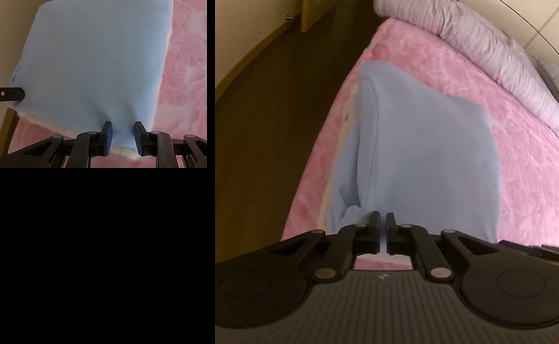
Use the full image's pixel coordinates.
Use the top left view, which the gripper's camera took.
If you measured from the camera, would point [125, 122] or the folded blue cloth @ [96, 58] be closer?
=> Point [125, 122] is nearer.
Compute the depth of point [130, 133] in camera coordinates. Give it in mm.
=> Estimated at 153 millimeters.
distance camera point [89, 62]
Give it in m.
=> Its depth is about 0.207 meters.
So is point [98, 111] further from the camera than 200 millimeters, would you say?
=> nope
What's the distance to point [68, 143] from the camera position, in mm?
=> 89 millimeters from the camera.
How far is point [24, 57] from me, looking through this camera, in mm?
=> 243 millimeters.
